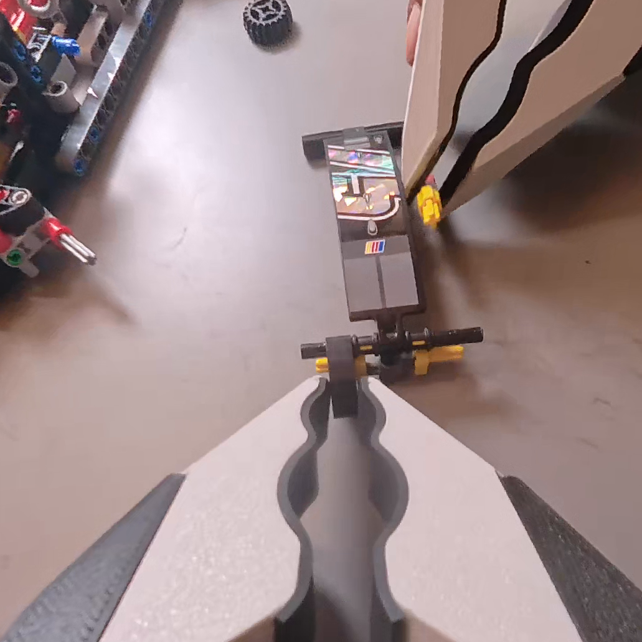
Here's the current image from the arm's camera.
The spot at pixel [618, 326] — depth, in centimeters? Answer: 16.8
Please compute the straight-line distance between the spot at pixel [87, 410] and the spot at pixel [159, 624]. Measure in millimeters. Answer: 129
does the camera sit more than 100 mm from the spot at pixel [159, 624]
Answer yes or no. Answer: No.
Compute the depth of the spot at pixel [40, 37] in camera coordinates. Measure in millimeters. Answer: 228
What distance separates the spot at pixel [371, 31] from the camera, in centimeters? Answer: 24.9
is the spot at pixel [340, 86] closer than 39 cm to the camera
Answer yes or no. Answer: Yes.
